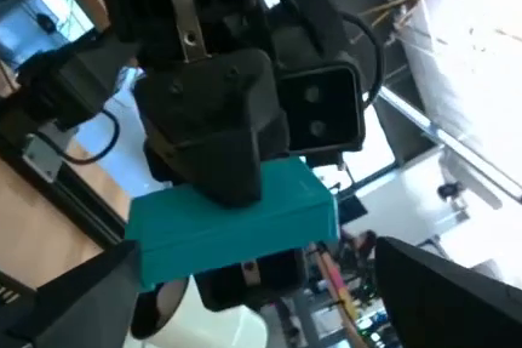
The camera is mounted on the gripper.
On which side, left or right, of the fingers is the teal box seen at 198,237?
left
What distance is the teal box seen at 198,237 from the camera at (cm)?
11.6
